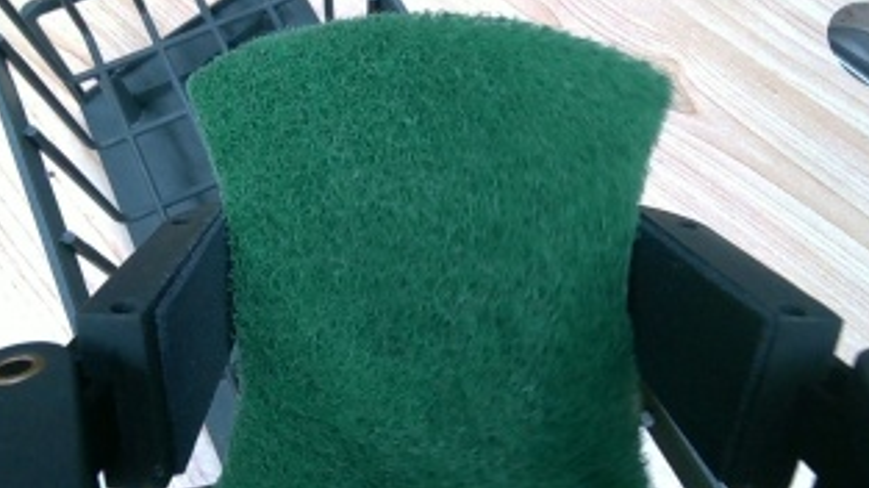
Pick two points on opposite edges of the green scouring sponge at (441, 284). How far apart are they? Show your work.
True size: about 5.6 cm
Edge pixels: (234, 284), (626, 284)
Apparent size = 626 - 234 = 392 px
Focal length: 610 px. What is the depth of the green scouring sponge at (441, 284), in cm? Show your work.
Distance from the camera = focal length * true size / apparent size = 610 * 5.6 / 392 = 8.7 cm
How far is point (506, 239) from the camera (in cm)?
8.0
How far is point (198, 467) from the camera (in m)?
0.20
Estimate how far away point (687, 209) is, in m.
0.23
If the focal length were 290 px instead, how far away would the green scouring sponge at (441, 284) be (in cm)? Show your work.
Distance from the camera = focal length * true size / apparent size = 290 * 5.6 / 392 = 4.1 cm
